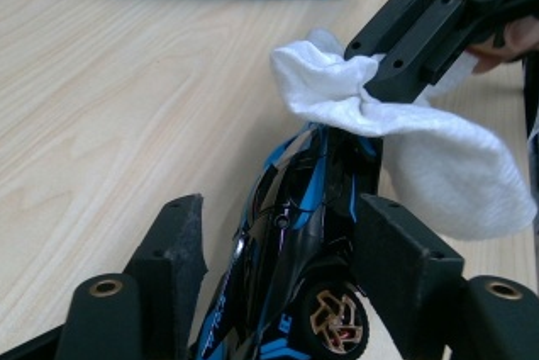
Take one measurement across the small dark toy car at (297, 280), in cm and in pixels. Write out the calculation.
True span ≈ 4.3 cm
Edges: (235, 252), (365, 311)
Span in the image = √((365 - 235)² + (311 - 252)²) = 143 px
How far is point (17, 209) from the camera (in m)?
0.174
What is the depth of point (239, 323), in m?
0.106
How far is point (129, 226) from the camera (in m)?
0.177
